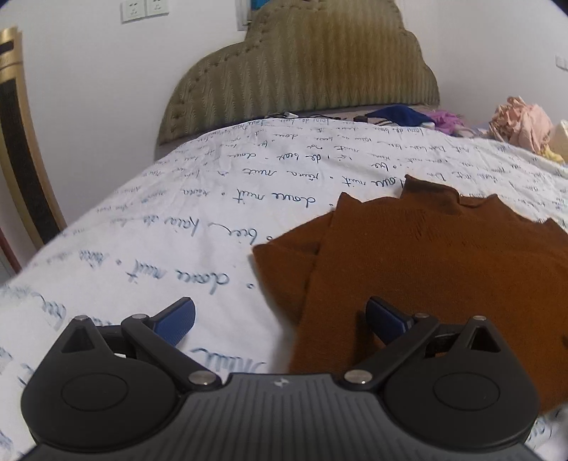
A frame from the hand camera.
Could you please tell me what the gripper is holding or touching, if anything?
The gripper doesn't appear to be holding anything, though its black fingers are just in front of some brown fabric.
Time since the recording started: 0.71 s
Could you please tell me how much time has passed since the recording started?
0.71 seconds
i need the depth for the spot at column 125, row 216
0.28 metres
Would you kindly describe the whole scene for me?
This is a bedroom with a bed covered by a white sheet with dark printed writing, and a brown piece of fabric lies crumpled on it. A curved, olive-brown headboard stands against a pale wall, with a few bunched-up cloths near it. Two black gripper fingers are visible along the bottom edge.
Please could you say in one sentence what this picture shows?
The picture shows a brown cloth lying on a bed with a printed white sheet, seen from behind a black two-fingered gripper.
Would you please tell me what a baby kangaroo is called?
A baby kangaroo is called a joey.
